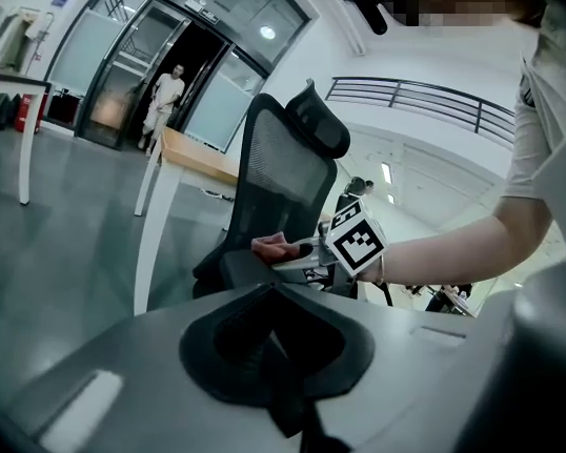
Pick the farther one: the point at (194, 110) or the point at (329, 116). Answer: point at (194, 110)
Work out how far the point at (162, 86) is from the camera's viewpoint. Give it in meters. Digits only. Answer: 1.51
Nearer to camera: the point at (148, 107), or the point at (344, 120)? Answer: point at (148, 107)
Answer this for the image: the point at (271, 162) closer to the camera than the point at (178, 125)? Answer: Yep
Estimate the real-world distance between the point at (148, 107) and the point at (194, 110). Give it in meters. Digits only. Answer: 0.78
